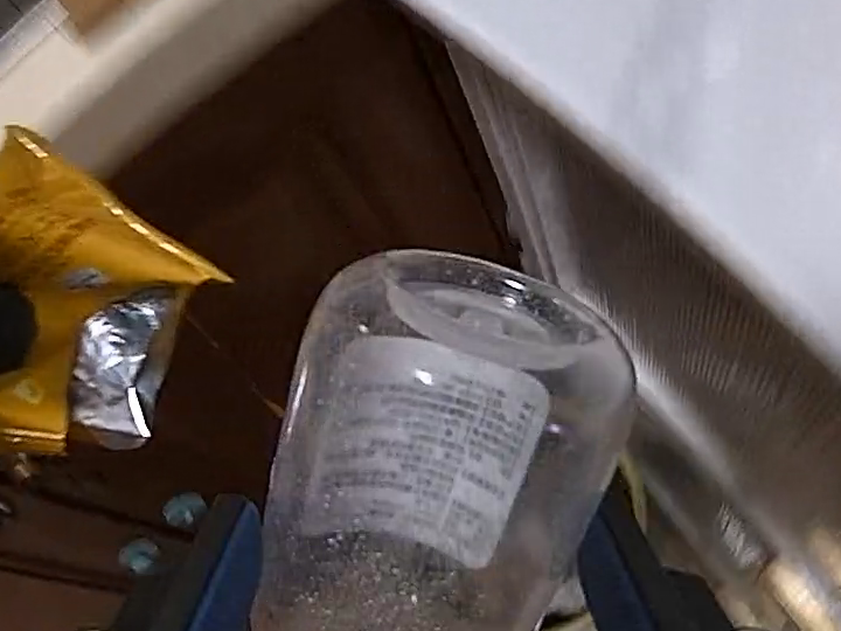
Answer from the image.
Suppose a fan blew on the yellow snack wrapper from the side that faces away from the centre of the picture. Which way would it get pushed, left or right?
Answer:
Right.
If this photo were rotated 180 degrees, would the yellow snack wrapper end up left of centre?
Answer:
No.
